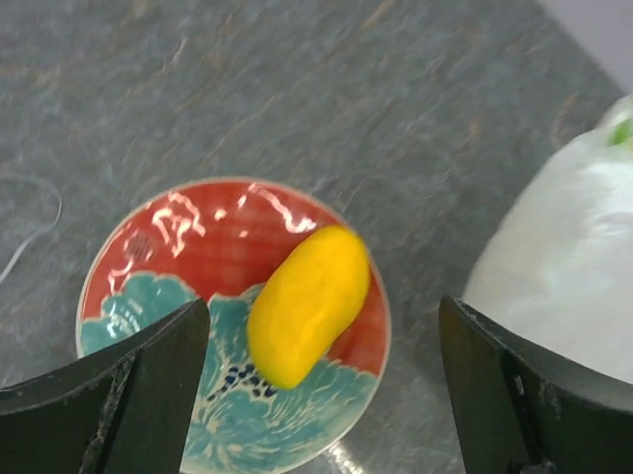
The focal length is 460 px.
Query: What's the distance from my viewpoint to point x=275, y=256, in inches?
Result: ~14.3 inches.
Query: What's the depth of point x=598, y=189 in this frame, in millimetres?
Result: ~200 millimetres.
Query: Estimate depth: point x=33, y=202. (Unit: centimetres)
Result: ~34.2 centimetres.
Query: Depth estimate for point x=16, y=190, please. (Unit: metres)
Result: ~0.343 metres.
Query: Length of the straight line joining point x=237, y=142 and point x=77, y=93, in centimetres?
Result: ~13.6 centimetres.
